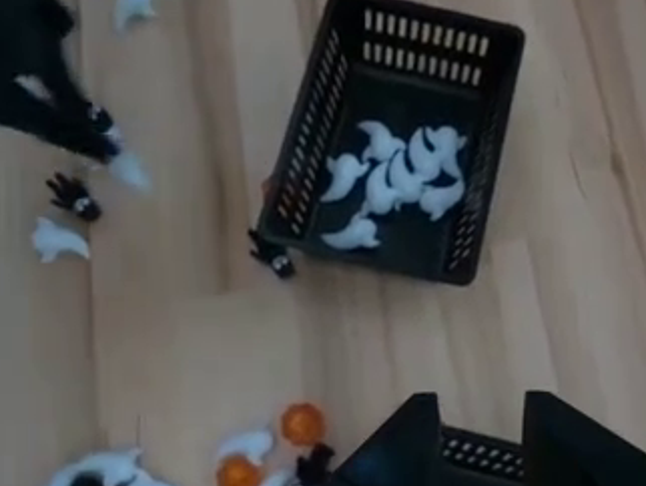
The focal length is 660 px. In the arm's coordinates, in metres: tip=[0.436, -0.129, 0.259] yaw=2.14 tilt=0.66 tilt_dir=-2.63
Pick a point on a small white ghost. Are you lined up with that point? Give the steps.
Small white ghost: pixel (55, 239)
Where the gripper would land if it went straight down: (411, 479)
Gap right in the picture ≈ -0.206 m
Gap up in the picture ≈ 0.129 m
Picture right, in the arm's axes = (cos(yaw), sin(yaw)) = (cos(2.14), sin(2.14)) = (-0.539, 0.842)
Picture up, in the arm's axes = (-sin(yaw), cos(yaw)) = (-0.842, -0.539)
Move = gap right × picture right + gap up × picture up = -0.206 × (-0.539, 0.842) + 0.129 × (-0.842, -0.539) = (0.002, -0.243) m
Target = tip + move = (0.436, -0.129) + (0.002, -0.243) = (0.438, -0.372) m
Length of the move = √(0.002² + (-0.243)²) = 0.243 m
Lined up (within 0.02 m)? 0.243 ≥ 0.02, so no
